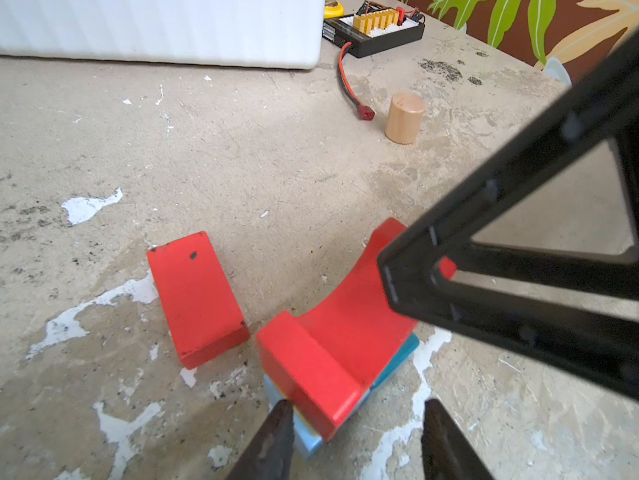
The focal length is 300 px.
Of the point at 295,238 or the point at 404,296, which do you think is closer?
the point at 404,296

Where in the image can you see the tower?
(397, 360)

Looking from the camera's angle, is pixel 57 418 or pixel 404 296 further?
pixel 57 418

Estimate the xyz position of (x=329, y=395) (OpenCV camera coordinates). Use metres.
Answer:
(0.003, 0.035, 0.073)

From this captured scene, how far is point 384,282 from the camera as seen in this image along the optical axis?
0.073 meters

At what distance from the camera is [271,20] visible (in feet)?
0.925

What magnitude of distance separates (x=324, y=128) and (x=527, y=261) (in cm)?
21.4

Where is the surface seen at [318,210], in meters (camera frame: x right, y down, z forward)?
(0.001, -0.019, 0.211)

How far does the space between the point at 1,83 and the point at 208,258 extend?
0.801 feet

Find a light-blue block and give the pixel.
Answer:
(307, 440)

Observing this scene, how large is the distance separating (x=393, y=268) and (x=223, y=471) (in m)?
0.109

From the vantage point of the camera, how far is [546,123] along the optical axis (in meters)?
0.043

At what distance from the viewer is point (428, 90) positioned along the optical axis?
1.092 ft

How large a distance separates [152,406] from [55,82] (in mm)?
270

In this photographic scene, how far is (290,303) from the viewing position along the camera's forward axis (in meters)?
0.167

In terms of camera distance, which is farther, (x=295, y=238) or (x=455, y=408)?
(x=295, y=238)

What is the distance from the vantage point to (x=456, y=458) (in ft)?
0.214

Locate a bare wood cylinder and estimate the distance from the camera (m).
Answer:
[404,118], 0.248 m

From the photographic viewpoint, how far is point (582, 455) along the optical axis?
128 mm

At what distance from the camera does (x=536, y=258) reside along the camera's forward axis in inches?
3.51
